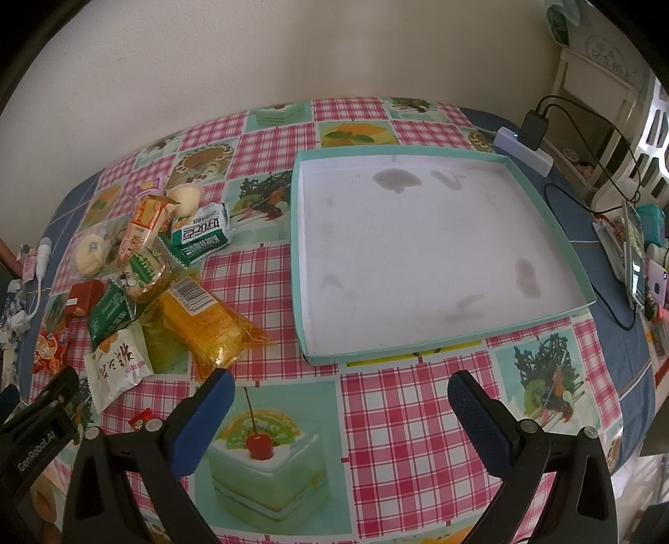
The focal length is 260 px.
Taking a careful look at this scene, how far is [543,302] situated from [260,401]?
0.263 metres

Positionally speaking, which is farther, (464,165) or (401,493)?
(464,165)

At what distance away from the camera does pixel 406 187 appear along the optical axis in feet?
0.852

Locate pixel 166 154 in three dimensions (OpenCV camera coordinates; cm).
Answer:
(-30.6, -24.9, 32.8)

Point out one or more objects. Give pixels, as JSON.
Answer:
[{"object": "phone", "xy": [634, 251]}, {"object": "shallow teal-rimmed white tray", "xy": [301, 260]}]

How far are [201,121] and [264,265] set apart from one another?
43.0cm

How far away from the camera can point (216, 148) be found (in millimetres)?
323

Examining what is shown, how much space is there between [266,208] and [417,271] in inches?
6.56

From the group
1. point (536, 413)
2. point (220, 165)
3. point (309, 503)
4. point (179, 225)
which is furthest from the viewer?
point (220, 165)

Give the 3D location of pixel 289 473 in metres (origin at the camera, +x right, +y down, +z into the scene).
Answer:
(-0.032, 0.116, 0.137)

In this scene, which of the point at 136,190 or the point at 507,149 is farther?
the point at 507,149

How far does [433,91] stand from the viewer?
0.376m

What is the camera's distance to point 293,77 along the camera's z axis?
347 mm

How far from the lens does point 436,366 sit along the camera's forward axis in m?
0.175

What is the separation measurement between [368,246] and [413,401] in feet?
0.437

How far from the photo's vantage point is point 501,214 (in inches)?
9.59

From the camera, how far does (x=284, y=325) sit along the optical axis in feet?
0.638

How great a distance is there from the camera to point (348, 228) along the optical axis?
0.762 feet
